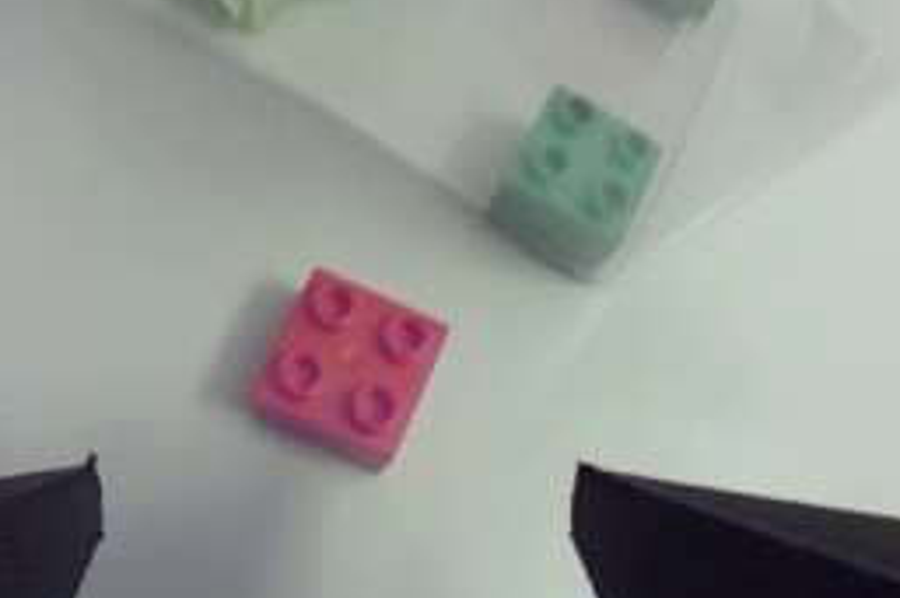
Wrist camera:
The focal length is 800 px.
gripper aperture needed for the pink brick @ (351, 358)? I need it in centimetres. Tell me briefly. Measured across, the pink brick @ (351, 358) comes to 3.1 cm.
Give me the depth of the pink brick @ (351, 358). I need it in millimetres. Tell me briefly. In this image, the depth of the pink brick @ (351, 358) is roughly 160 mm.
